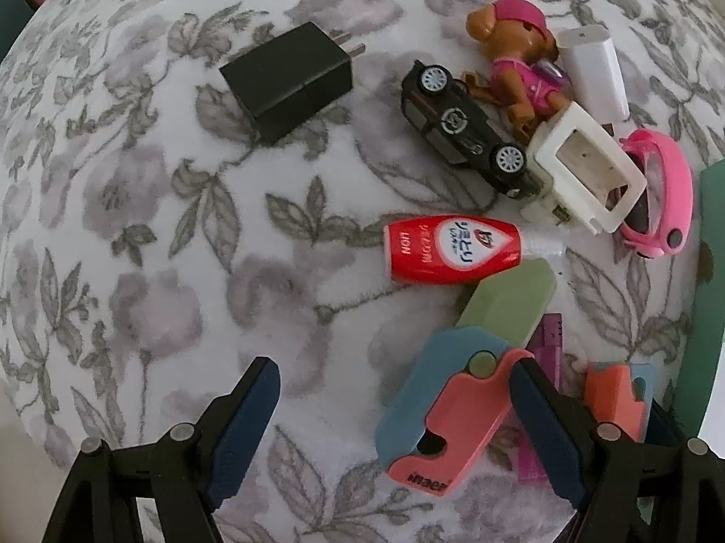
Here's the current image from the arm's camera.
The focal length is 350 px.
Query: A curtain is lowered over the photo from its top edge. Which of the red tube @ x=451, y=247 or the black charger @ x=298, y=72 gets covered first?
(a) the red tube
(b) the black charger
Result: (b)
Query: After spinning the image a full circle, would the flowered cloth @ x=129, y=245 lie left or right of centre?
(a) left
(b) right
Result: (a)
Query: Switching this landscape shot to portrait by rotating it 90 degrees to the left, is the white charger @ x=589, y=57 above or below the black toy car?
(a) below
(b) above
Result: (b)
